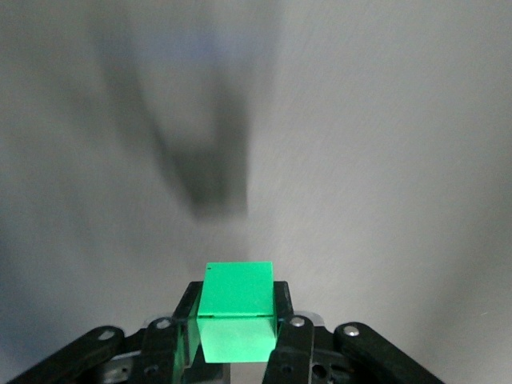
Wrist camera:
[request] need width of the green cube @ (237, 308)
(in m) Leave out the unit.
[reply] 0.033
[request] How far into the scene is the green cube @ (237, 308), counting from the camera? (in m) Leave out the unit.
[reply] 0.135
